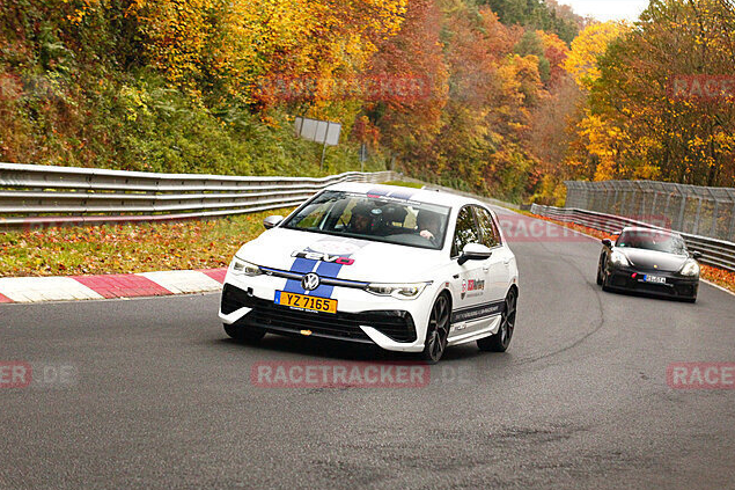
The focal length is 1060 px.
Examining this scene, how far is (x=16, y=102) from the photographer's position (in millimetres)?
18897

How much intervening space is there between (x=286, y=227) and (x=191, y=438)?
181 inches

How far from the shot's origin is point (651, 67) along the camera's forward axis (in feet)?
171

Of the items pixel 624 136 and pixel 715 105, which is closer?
pixel 715 105

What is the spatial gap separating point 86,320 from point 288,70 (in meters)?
29.4

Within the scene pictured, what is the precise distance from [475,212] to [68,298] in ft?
15.1

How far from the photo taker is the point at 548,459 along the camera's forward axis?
6549 millimetres

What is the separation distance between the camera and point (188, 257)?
17447mm

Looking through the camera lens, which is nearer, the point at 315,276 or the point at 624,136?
the point at 315,276

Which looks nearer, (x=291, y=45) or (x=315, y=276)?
(x=315, y=276)

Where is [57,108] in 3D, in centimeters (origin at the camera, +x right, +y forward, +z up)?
(-624, 2129, 275)

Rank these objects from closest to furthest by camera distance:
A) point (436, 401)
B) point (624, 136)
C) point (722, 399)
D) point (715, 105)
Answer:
point (436, 401) → point (722, 399) → point (715, 105) → point (624, 136)

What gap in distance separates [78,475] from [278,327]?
4284 mm

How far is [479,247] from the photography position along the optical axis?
10291mm

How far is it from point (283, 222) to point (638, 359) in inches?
176

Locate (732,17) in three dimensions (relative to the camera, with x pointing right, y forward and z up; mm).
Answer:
(13409, 39001, 8342)

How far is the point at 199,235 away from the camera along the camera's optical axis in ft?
67.8

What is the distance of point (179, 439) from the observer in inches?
238

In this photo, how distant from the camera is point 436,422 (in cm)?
733

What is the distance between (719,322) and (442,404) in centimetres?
1133

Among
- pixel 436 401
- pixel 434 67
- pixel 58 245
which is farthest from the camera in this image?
pixel 434 67

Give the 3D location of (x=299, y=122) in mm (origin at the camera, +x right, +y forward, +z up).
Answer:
(-3053, 47315, 5483)

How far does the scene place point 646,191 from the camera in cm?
4808
